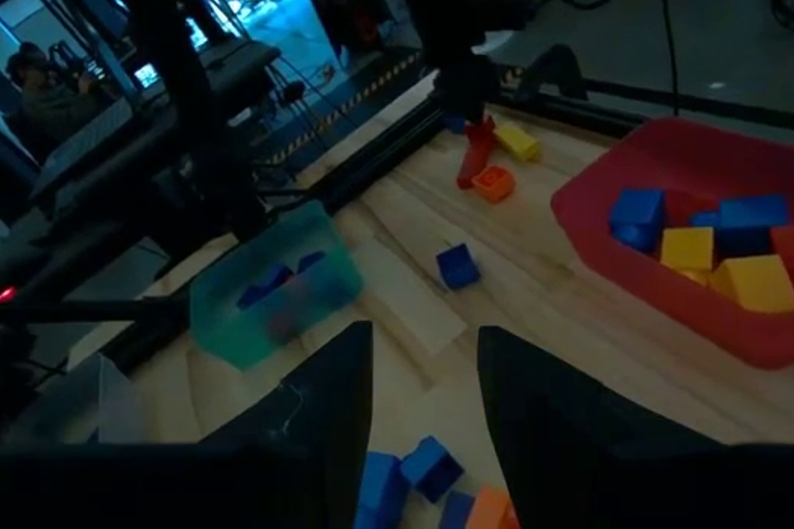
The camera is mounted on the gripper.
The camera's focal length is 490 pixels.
- In the camera view, is neither 'the gripper is left of the orange cube at (495, 180)' nor 'the orange cube at (495, 180) is right of the gripper' false?
- Yes
- Imagine walking toward the camera from a point far beyond both objects along its line of sight. Which would you reach first, the orange cube at (495, 180) or the blue cube at (431, 470)?
- The orange cube
- At a constant speed, which of the blue cube at (431, 470) or the orange cube at (495, 180) would the camera reach later if heading straight for it?
- The orange cube
